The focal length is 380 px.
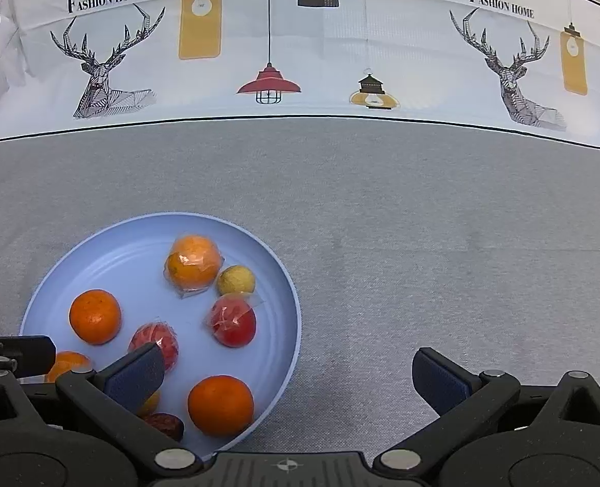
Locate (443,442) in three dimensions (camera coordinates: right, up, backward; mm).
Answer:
(27, -37, -61)

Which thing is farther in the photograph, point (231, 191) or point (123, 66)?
point (123, 66)

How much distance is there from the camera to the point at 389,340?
253mm

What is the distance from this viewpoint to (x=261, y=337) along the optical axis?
24.7cm

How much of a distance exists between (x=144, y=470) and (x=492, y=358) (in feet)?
0.83

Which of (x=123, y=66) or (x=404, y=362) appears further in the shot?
(x=123, y=66)

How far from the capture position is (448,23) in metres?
0.48

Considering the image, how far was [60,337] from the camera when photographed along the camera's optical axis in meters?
0.24

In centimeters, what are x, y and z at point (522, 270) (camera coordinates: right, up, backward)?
(19.6, -2.1, -29.7)

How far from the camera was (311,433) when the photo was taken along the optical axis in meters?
0.21

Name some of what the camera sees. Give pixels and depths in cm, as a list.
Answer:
- light blue plate (51, 289): 24.8 cm
- small orange (220, 404): 19.2 cm
- small yellow fruit (236, 279): 25.9 cm

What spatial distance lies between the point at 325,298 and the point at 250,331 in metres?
0.06

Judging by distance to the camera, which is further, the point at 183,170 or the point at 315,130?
the point at 315,130

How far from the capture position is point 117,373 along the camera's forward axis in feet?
0.32

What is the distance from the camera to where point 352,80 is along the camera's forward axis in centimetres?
48.9

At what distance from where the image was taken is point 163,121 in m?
0.44

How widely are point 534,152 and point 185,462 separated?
1.719 feet

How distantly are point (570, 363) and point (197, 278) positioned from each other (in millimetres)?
291
